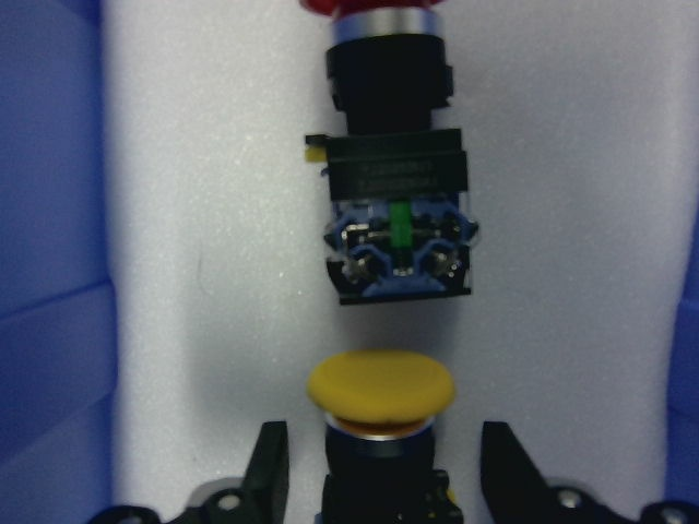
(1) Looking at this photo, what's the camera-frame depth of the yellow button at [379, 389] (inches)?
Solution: 5.0 inches
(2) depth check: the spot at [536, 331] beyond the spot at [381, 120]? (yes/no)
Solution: yes
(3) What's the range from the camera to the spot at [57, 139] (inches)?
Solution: 4.9 inches
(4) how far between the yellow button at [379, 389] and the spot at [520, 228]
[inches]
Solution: 2.5 inches
